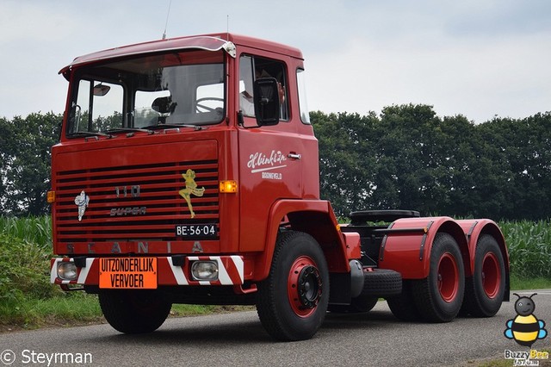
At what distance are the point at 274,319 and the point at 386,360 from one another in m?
1.49

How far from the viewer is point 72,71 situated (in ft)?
31.5

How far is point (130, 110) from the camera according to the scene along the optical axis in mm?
9242

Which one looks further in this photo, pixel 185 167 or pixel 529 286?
pixel 529 286

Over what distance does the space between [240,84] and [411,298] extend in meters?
3.85

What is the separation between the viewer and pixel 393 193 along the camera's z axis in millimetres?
68188

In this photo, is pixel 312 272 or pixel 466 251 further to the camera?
pixel 466 251

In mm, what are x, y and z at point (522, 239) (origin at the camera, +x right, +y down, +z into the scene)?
(7154, 1636, 25703)

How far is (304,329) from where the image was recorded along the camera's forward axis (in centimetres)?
892

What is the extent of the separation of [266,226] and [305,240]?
601mm

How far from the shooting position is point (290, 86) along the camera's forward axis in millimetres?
9398

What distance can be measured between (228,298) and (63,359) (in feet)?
6.69

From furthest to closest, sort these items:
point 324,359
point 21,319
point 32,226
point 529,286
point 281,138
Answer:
point 529,286 > point 32,226 > point 21,319 > point 281,138 > point 324,359

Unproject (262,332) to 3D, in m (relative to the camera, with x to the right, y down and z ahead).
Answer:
(-0.15, 1.67, 9.92)

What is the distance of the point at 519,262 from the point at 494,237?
1350 centimetres

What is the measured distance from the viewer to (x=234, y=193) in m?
8.27

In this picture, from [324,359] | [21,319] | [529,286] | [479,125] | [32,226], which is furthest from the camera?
[479,125]

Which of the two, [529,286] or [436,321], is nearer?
[436,321]

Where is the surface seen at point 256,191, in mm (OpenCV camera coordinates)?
(-179, 79, 8570)

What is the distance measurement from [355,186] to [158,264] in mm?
60621

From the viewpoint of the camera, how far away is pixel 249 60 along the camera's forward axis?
29.3 ft

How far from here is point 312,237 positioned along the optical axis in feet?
31.3

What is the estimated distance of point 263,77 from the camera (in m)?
8.94
